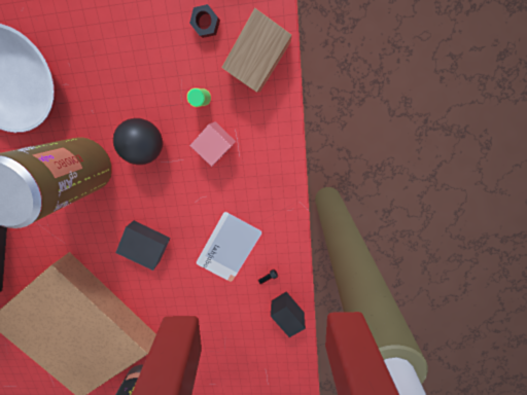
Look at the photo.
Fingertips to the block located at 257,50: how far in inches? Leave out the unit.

10.4

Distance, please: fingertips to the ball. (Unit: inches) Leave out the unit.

10.7

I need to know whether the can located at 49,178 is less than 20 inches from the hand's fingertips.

yes

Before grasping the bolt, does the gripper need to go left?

no

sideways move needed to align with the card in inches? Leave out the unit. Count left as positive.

+1.6

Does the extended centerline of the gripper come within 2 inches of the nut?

no

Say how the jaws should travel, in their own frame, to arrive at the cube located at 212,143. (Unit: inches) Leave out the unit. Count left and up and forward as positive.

(+2.0, +0.7, +9.8)

